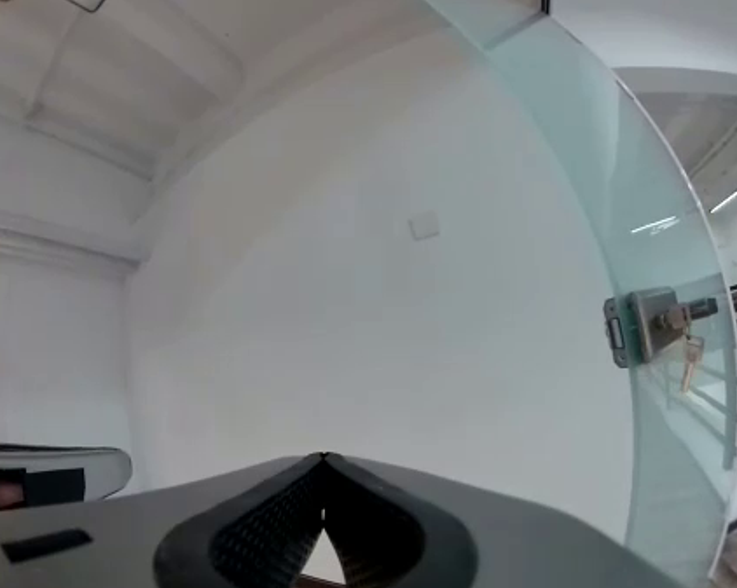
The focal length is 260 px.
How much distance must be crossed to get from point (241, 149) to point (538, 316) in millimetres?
1634

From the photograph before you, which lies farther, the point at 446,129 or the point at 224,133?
the point at 224,133

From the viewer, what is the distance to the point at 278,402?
96.3 cm

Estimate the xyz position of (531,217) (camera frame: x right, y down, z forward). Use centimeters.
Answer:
(52.9, -25.3, 80.3)

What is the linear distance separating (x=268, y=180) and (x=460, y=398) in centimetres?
125.1

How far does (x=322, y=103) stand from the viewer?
3.908ft

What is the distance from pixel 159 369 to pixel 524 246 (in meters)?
1.92

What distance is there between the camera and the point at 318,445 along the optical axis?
877mm

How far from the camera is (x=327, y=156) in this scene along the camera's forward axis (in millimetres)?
1107

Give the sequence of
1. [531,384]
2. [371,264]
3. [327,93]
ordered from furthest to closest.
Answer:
[327,93] → [371,264] → [531,384]

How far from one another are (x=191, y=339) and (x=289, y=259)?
73.6 centimetres

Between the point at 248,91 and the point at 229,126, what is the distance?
0.39 metres

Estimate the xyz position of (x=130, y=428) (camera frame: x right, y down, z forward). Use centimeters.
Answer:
(-176.0, 98.3, 133.1)

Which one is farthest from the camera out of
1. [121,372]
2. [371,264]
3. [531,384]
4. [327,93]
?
[121,372]

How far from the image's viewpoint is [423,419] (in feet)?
2.59

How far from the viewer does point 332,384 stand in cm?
90.8

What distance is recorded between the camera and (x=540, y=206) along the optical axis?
0.80 meters

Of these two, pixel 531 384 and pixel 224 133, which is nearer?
pixel 531 384

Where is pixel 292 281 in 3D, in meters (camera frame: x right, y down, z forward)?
(-0.307, -0.053, 1.045)

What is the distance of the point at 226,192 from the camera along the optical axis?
1306mm

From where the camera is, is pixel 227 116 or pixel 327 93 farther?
pixel 227 116

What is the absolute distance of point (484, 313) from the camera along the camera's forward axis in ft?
2.62

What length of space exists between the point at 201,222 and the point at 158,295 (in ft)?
1.92
